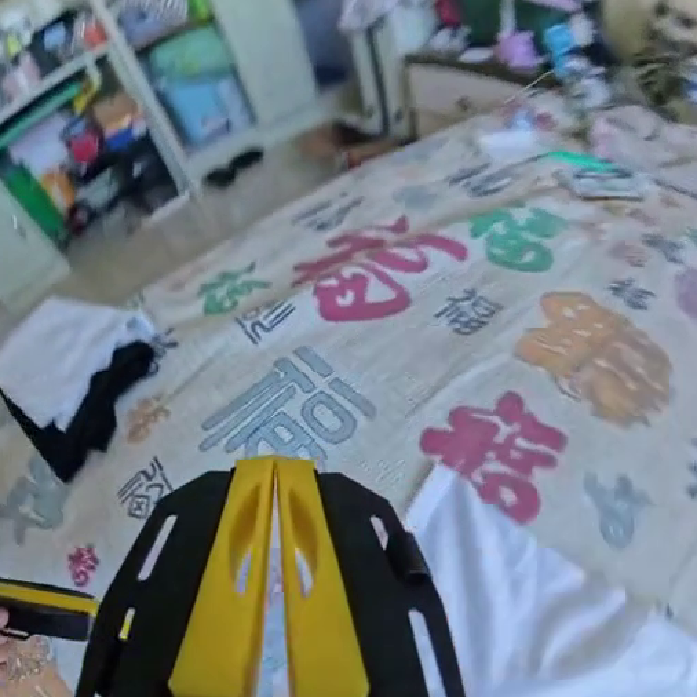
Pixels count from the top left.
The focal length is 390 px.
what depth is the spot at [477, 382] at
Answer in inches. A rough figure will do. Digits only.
16
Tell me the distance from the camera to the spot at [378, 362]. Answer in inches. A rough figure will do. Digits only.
17
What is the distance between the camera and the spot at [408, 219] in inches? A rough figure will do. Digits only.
25
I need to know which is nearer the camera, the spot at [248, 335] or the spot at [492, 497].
spot at [492, 497]
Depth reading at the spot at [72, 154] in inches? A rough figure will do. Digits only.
67
